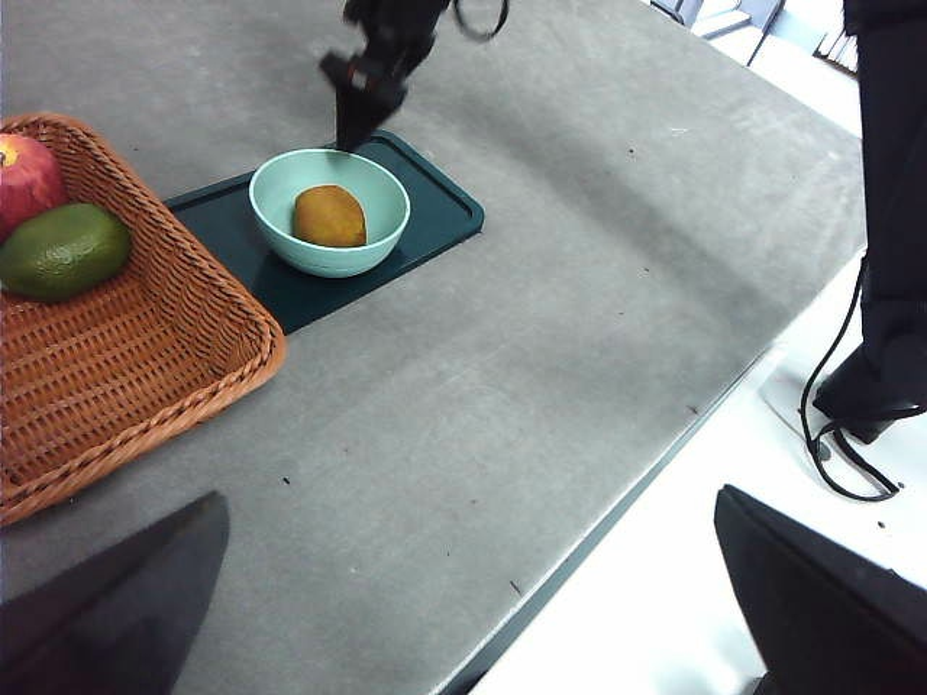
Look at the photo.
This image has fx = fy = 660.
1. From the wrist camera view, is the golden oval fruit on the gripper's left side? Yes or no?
Yes
